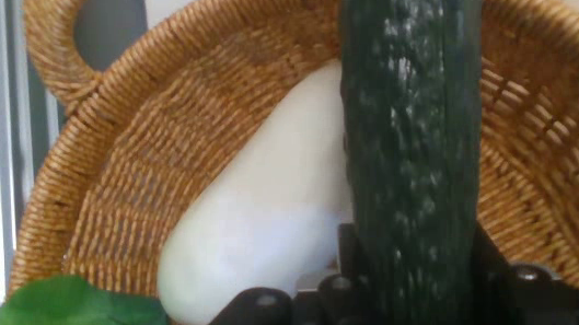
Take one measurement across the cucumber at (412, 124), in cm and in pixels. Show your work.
Actual size ≈ 3.0 cm
Edge pixels: (346, 124), (479, 124)
Size in pixels = 479 - 346 = 133 px
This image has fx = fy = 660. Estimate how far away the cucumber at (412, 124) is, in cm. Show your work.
Distance from the camera = focal length × actual size / size in pixels = 660 × 3.0 / 133 = 14.9 cm
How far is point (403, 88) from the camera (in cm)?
14.1
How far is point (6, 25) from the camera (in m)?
0.460
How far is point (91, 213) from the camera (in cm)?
28.5
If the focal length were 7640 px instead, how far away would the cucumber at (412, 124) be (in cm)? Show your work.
Distance from the camera = focal length × actual size / size in pixels = 7640 × 3.0 / 133 = 172.3 cm
